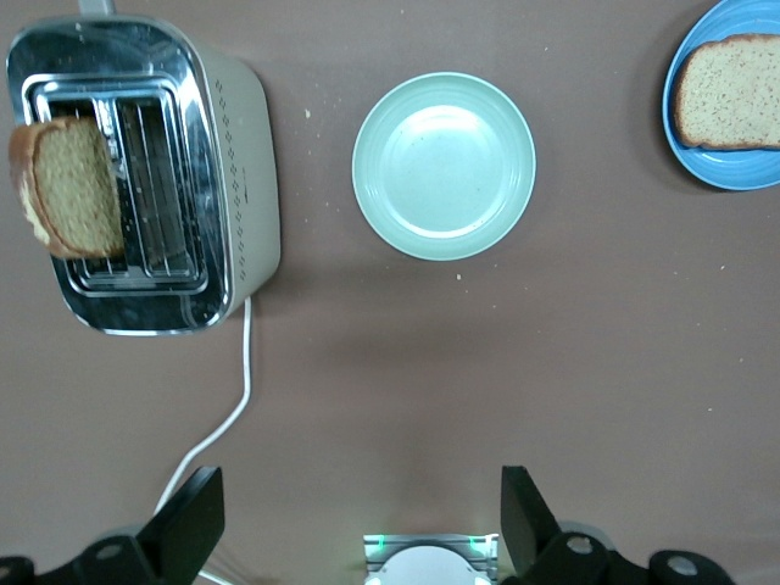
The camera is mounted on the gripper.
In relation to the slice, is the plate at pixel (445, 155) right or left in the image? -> right
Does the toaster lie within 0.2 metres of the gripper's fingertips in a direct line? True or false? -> false
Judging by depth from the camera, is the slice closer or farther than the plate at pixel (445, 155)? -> closer
